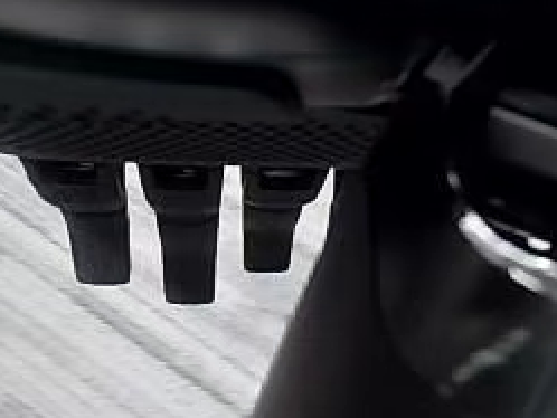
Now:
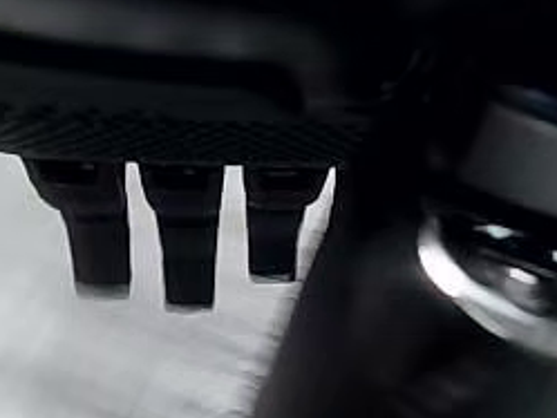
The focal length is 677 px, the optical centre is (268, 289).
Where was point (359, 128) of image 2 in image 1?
on the gripper
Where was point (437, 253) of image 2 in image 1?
moved
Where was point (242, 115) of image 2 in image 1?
on the gripper
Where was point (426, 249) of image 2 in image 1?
moved
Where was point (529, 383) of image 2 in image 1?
on the gripper
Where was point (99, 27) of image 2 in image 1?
on the gripper
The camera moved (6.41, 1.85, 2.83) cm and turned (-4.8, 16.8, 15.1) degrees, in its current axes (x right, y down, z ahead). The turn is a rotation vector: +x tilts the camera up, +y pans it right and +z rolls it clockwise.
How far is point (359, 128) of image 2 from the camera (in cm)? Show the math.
Same point in image 1: it moves with the camera, so can't triangulate
Depth ≈ 6.9 cm
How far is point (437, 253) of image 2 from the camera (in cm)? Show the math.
Same point in image 1: it moved, so can't triangulate
Depth ≈ 6.1 cm
